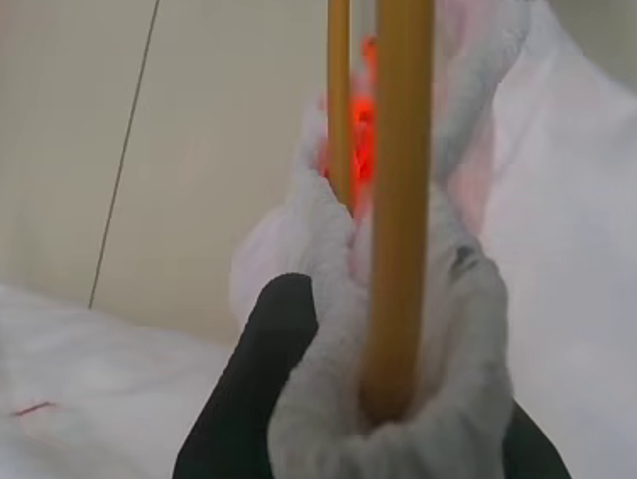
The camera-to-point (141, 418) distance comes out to 0.234 m.
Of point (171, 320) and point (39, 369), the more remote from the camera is point (171, 320).
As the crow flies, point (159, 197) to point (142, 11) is 0.143 m.
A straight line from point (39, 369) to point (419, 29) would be 0.232 m long.
